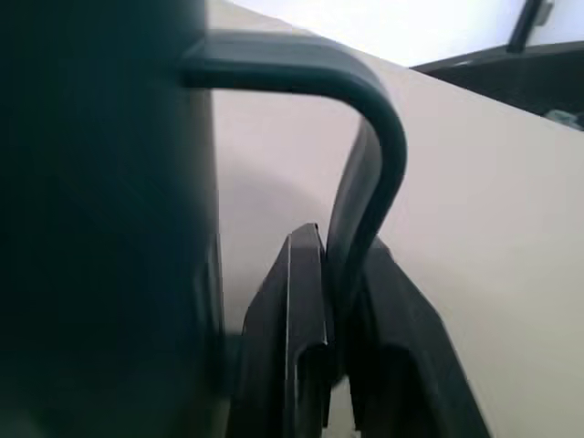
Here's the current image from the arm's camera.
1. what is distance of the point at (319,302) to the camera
6.3 cm
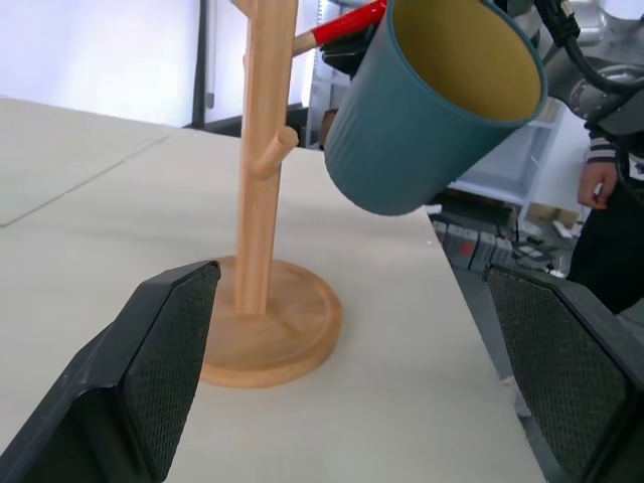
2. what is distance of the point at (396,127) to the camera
19.3 cm
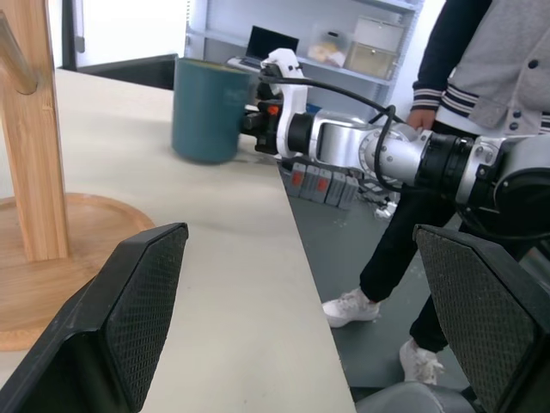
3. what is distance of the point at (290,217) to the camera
35.1 cm
